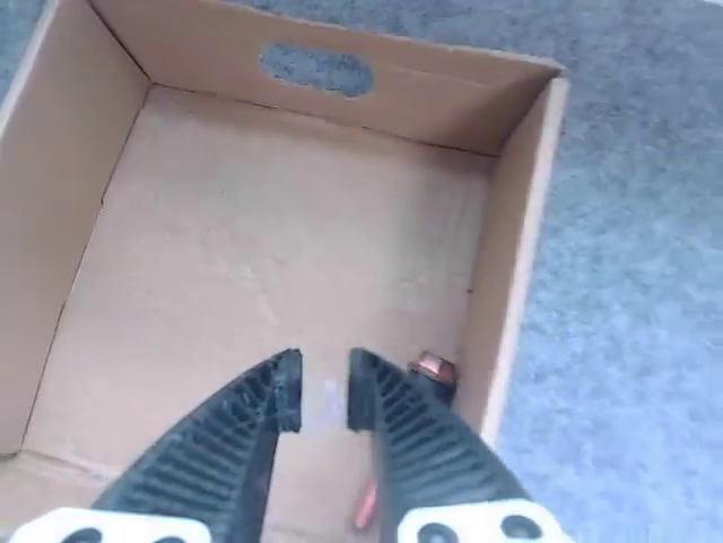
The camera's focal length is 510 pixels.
distance from camera to the spot at (414, 303):
22.4 centimetres
measured depth of the spot at (600, 356):
21.1 centimetres
closer one (the spot at (627, 95), the spot at (436, 89)):
the spot at (436, 89)
the spot at (171, 156) observed depth:
24.5 centimetres
depth of the spot at (106, 507):
7.7 centimetres
est. distance the spot at (414, 303) to the spot at (600, 356):
7.9 centimetres
